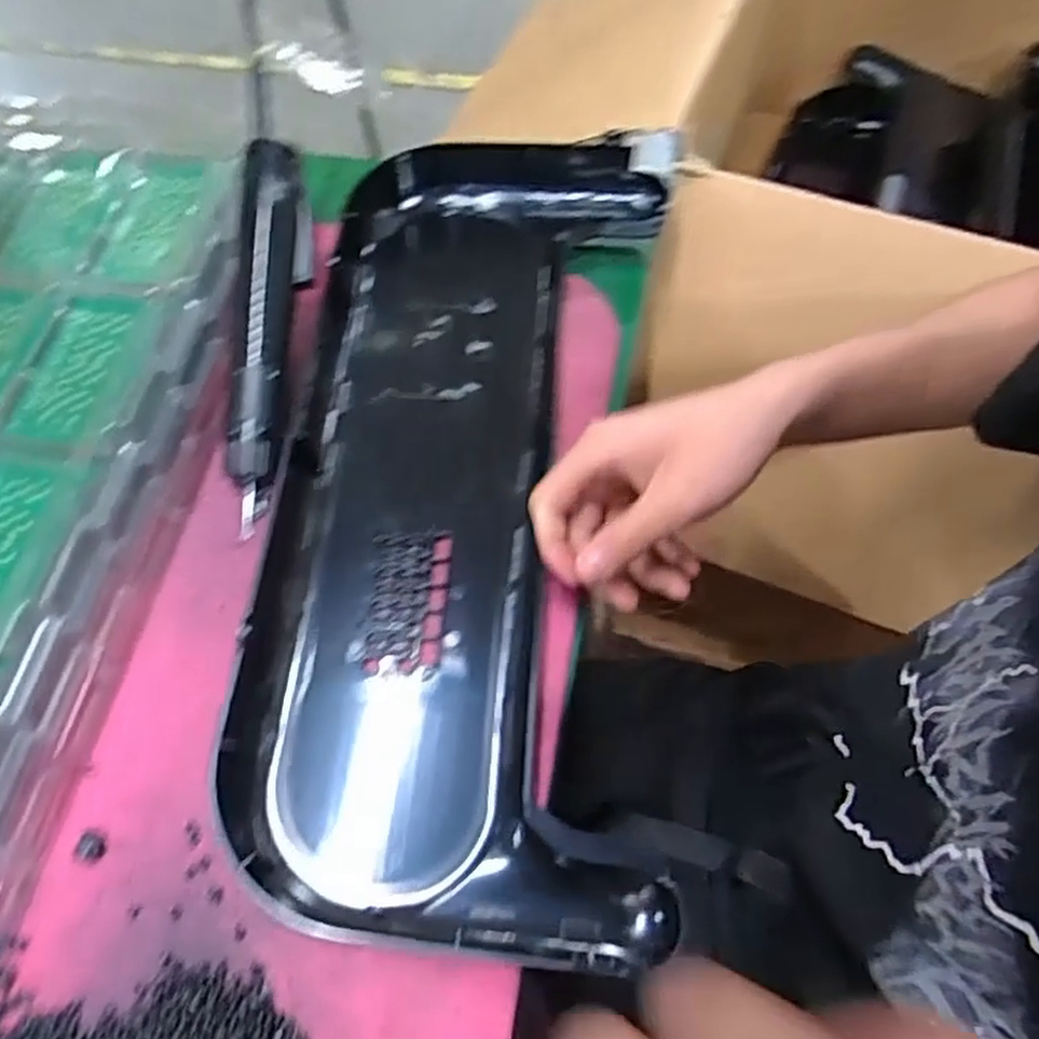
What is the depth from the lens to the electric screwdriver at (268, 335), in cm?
45.3
